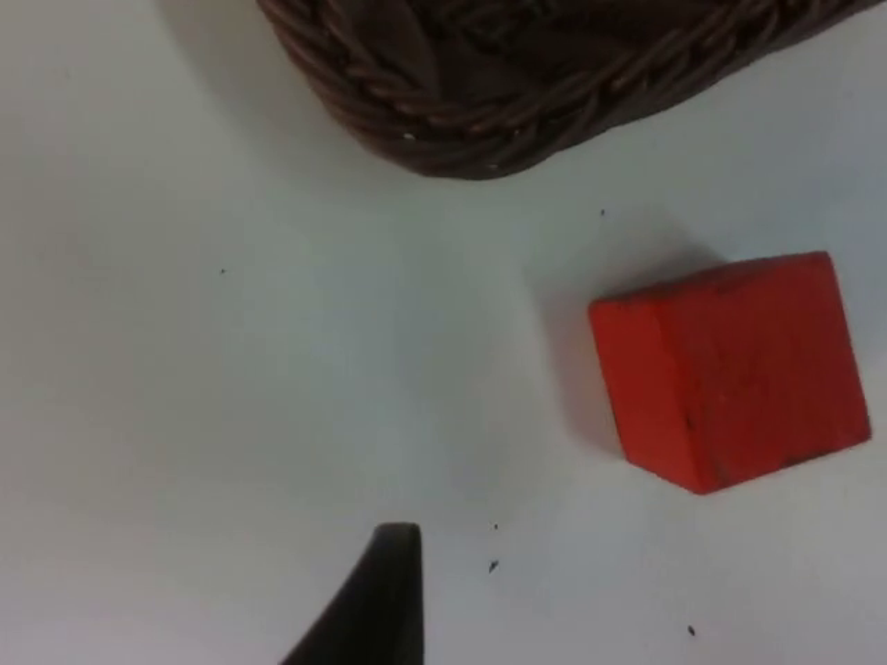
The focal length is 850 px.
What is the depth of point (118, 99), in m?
0.23
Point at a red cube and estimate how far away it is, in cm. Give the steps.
Location: (731, 374)
Edge pixels: (613, 405), (850, 344)
Size in pixels = √((850 − 613)² + (405 − 344)²) = 245 px
Physical size ≈ 6.4 cm
Distance from the camera = focal length × physical size / size in pixels = 850 × 6.4 / 245 = 22.2 cm
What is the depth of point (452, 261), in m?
0.24
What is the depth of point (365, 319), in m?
0.24
